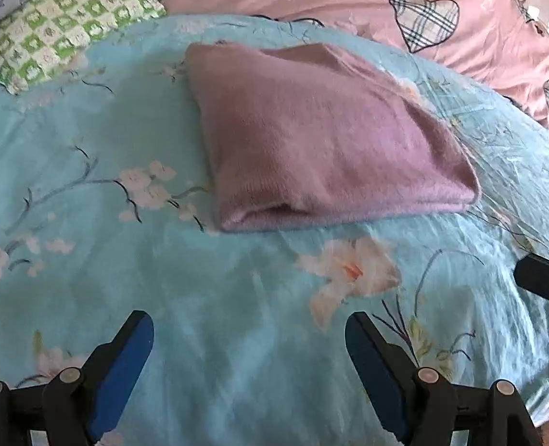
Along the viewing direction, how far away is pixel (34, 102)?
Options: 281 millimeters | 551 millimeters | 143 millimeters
281 millimeters
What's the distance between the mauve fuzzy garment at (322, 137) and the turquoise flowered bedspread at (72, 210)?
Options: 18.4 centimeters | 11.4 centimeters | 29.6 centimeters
18.4 centimeters
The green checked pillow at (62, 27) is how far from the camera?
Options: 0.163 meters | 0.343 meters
0.343 meters
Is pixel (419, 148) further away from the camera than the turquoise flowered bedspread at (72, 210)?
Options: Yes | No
Yes
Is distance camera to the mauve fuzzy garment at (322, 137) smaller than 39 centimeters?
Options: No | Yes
Yes
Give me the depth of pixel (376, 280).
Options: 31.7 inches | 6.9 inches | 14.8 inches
6.9 inches
